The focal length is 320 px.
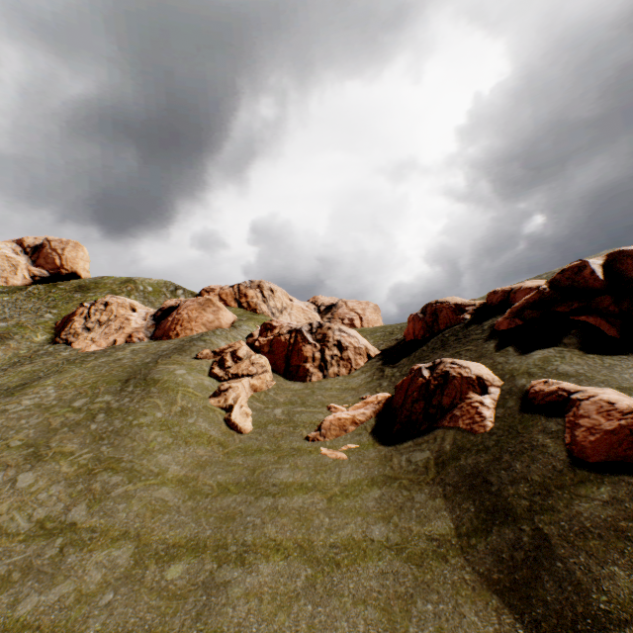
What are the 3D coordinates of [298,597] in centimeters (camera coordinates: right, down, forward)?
(-49, 756, 850)

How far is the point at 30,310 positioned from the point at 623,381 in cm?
6680

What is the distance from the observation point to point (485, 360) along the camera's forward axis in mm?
17547

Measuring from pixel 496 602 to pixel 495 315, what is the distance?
752 inches

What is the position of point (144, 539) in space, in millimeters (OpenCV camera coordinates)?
(-6159, 8005, 11359)

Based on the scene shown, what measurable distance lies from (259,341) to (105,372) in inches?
528

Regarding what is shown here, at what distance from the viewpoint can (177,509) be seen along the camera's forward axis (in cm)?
1277

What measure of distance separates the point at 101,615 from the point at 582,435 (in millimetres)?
15017

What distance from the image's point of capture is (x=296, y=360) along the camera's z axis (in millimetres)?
29516

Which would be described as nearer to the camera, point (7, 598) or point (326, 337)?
point (7, 598)

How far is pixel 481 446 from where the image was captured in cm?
1203

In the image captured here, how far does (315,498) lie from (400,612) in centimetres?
521

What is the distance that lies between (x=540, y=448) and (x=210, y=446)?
15.0 metres

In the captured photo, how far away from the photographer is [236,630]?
775 centimetres

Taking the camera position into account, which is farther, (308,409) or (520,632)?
(308,409)

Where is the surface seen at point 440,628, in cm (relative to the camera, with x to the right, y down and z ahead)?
(281, 707, 718)

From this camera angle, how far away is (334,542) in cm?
1017

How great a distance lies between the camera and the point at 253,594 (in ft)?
28.6

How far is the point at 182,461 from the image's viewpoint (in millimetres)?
15836

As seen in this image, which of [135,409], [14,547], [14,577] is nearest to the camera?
[14,577]

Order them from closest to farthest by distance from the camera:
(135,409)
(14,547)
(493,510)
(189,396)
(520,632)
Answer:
(520,632), (493,510), (14,547), (135,409), (189,396)

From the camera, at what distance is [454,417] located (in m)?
14.4

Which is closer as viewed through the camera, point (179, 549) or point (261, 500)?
point (179, 549)
